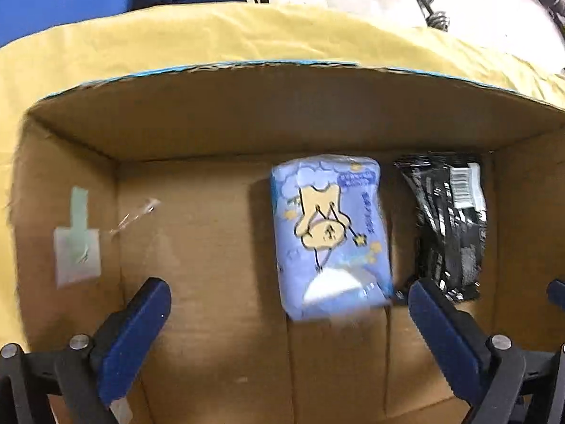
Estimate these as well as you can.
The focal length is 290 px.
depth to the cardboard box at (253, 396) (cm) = 19.0
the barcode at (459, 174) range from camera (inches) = 8.0
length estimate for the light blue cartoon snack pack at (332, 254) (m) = 0.102
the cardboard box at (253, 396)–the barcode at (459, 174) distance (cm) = 24.0
